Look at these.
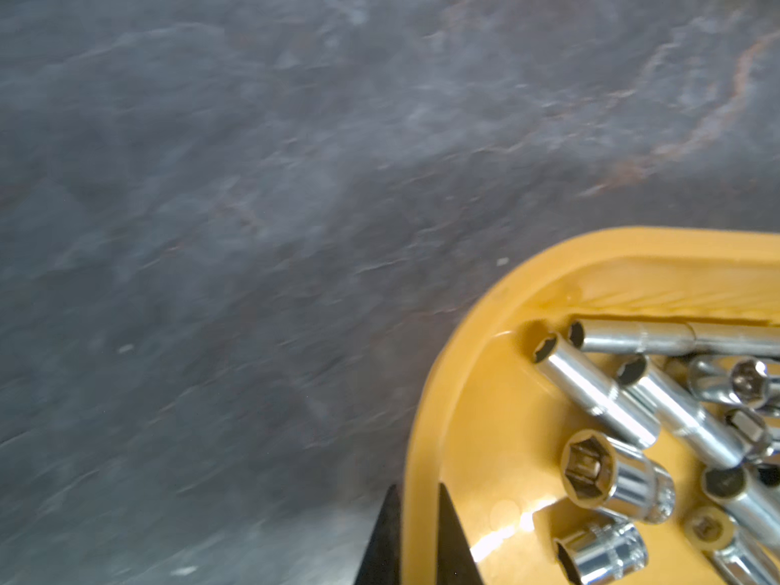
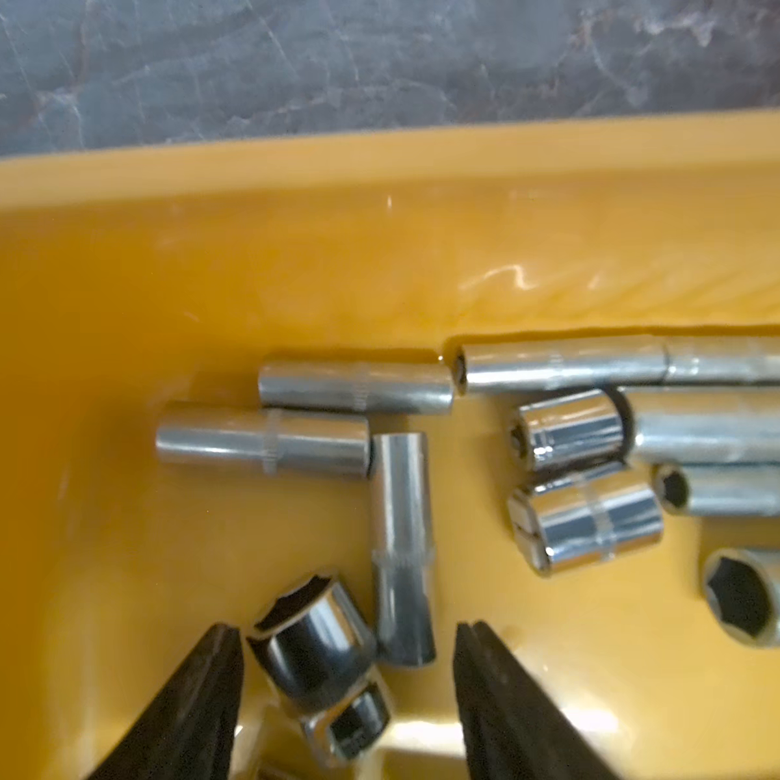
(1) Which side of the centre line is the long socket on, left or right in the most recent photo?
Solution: Left.
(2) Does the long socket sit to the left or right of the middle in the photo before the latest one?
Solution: Right.
